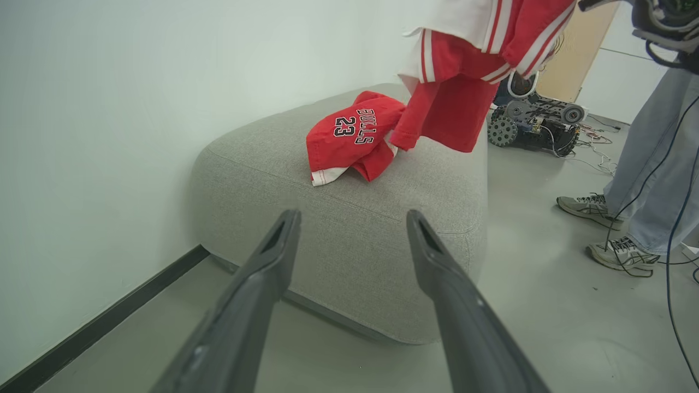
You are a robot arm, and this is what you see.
Query: I need to know which is nearer the camera, the surface at [555, 283] or the surface at [391, 29]. Answer in JSON.
Result: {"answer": "surface at [555, 283]"}
Query: How much is the distance from the surface at [348, 319] to the surface at [615, 101]? Report lengths in mm. Answer in JSON.
Result: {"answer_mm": 3510}
Query: The surface at [348, 319] — depth? Report lengths in mm. Answer in JSON.
Result: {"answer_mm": 474}
Query: How far is the surface at [129, 363] from where the picture was taken? Report lengths in mm. Answer in JSON.
Result: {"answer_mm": 431}
Query: Please compare the surface at [477, 179] and the surface at [543, 337] and say which is nearer to the camera. Answer in JSON.
Result: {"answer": "surface at [477, 179]"}
Query: Give me the depth of the surface at [615, 101]. Report lengths in mm. Answer in JSON.
Result: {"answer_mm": 2451}
Query: Estimate, in the real 3D scene, the distance from the surface at [129, 363] to the surface at [555, 283]. Report lengths in mm. Answer in JSON.
Result: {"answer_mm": 1021}
